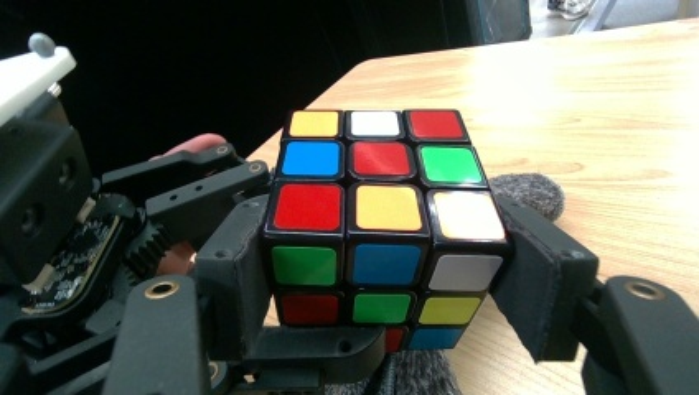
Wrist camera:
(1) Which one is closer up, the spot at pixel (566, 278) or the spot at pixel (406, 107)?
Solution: The spot at pixel (566, 278), it seems.
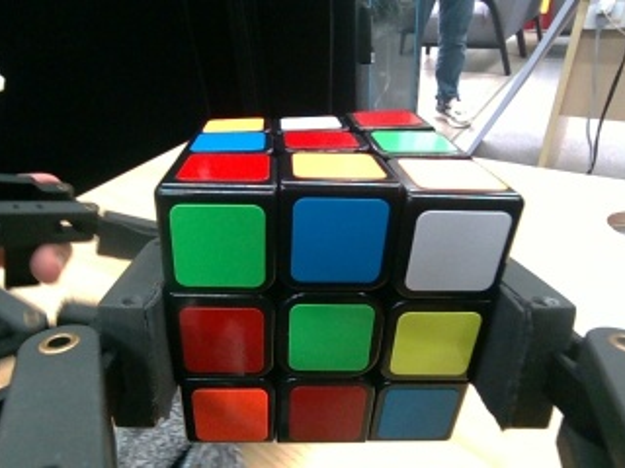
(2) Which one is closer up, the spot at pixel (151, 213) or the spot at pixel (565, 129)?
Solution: The spot at pixel (151, 213), it seems.
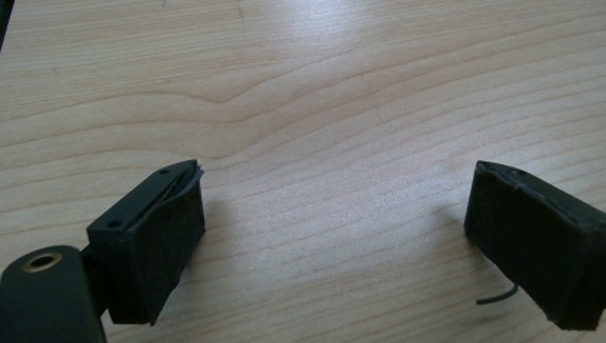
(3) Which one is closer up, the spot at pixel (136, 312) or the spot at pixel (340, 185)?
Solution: The spot at pixel (136, 312), it seems.
